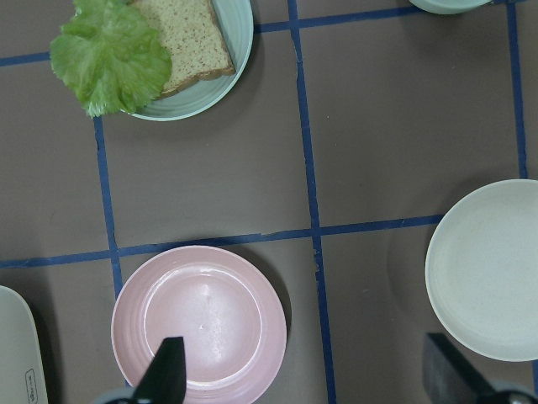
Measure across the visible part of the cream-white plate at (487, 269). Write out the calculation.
Actual span: about 18.8 cm
Edge pixels: (481, 188), (481, 354)
Span in the image = 354 - 188 = 166 px
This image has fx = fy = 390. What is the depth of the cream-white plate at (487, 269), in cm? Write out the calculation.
Depth = focal length * actual span / span in the image = 390 * 18.8 / 166 = 44.2 cm
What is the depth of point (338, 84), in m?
0.455
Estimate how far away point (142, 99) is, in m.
0.435
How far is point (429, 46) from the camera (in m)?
0.449
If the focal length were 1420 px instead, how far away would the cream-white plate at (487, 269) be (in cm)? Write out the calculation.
Depth = focal length * actual span / span in the image = 1420 * 18.8 / 166 = 160.8 cm
